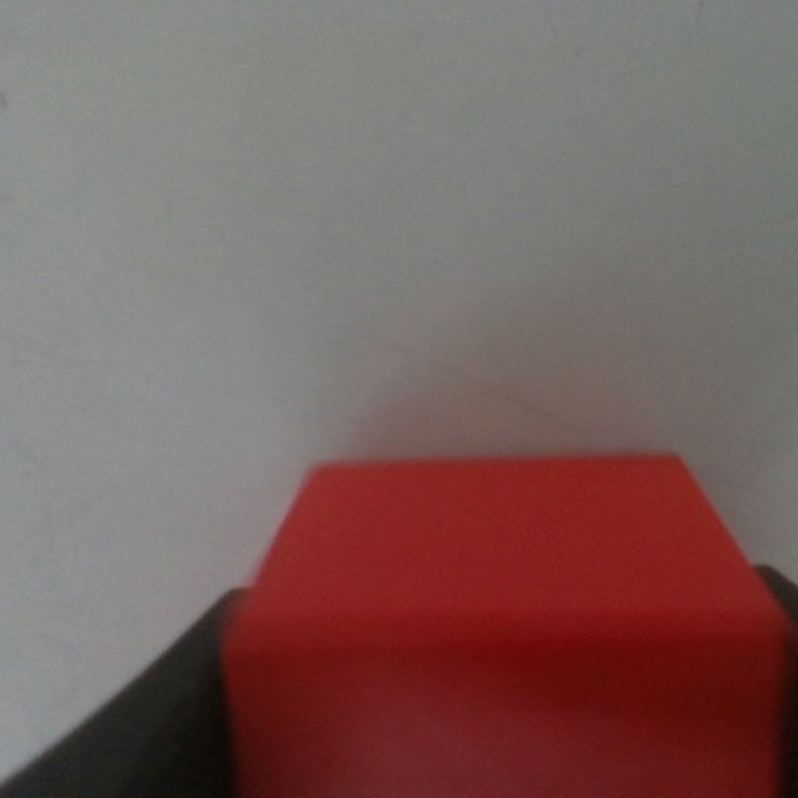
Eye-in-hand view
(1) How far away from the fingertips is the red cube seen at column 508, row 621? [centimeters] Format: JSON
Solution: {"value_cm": 2.1}
